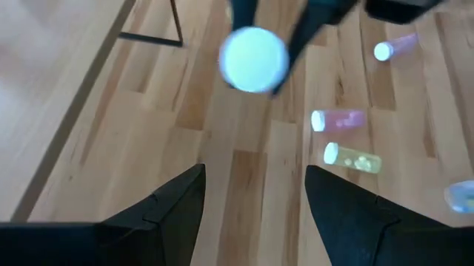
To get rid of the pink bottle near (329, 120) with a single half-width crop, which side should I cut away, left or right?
right

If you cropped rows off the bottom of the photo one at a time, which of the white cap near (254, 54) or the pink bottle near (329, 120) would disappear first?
the pink bottle

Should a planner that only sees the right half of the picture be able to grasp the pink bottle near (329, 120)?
yes

